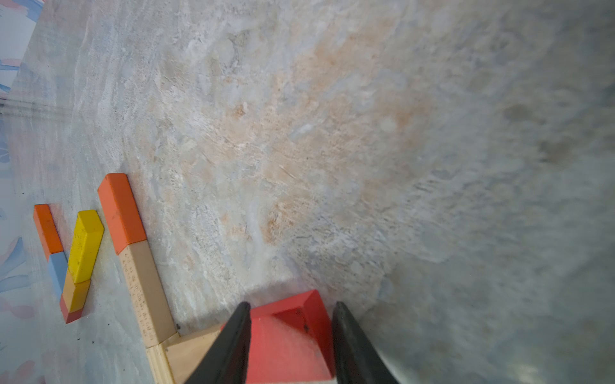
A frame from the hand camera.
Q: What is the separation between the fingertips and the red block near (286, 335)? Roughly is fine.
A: 1 centimetre
